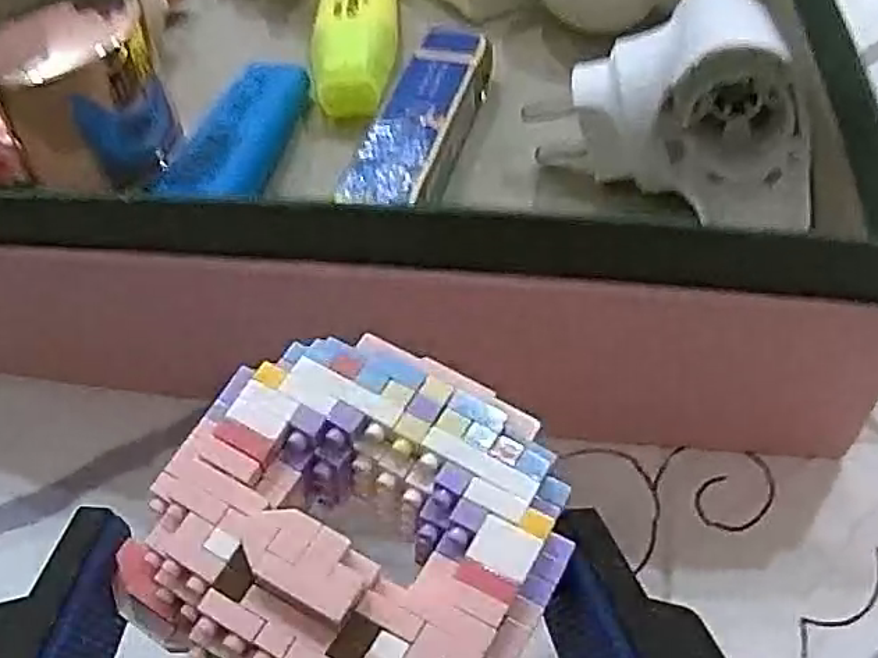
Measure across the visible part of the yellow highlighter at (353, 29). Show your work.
Actual size ≈ 2.7 cm
Edge pixels: (312, 29), (401, 29)
Size in pixels = 401 − 312 = 89 px
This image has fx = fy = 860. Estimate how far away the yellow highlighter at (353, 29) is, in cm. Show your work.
Distance from the camera = focal length × actual size ÷ size in pixels = 860 × 2.7 ÷ 89 = 26.1 cm
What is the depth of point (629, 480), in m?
0.162
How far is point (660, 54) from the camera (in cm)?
17.8
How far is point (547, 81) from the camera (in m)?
0.242
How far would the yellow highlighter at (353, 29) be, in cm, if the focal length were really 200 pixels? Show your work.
Distance from the camera = focal length × actual size ÷ size in pixels = 200 × 2.7 ÷ 89 = 6.1 cm
